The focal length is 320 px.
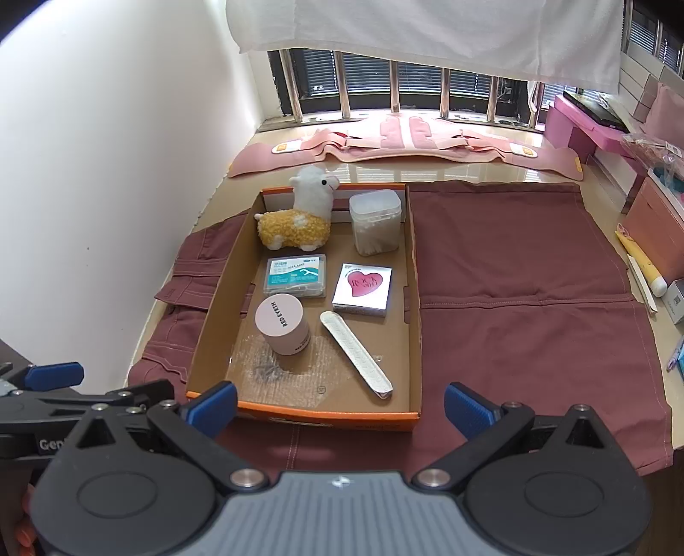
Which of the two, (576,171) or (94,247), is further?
(576,171)

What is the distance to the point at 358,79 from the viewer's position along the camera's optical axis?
723mm

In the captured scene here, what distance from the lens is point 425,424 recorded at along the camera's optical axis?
0.31 m

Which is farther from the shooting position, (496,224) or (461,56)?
(461,56)

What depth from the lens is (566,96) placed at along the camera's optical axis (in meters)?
0.52

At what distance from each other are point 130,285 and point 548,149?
93.2cm

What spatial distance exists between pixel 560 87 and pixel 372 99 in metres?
0.54

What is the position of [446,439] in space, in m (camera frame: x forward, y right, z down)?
(0.294, 0.108, 0.133)

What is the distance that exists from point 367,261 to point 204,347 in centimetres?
24.4

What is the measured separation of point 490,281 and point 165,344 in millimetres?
454

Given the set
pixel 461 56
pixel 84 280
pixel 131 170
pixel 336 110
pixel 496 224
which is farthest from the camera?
pixel 336 110

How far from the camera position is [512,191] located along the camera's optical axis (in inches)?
19.86

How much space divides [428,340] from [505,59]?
2.230 ft

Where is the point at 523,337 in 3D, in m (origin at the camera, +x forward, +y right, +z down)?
(0.349, 0.226, 0.035)

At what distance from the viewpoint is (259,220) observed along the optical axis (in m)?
0.44

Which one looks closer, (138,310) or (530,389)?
(530,389)

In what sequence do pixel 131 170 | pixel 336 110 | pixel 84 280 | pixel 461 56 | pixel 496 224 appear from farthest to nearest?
1. pixel 336 110
2. pixel 461 56
3. pixel 496 224
4. pixel 131 170
5. pixel 84 280

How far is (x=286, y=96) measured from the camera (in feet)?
2.54

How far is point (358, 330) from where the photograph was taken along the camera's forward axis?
382 millimetres

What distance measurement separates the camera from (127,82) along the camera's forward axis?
0.30 m

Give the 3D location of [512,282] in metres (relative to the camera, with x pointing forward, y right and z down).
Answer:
(0.396, 0.237, -0.038)

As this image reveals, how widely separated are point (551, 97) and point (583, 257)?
0.56 meters

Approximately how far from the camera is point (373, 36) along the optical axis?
498mm
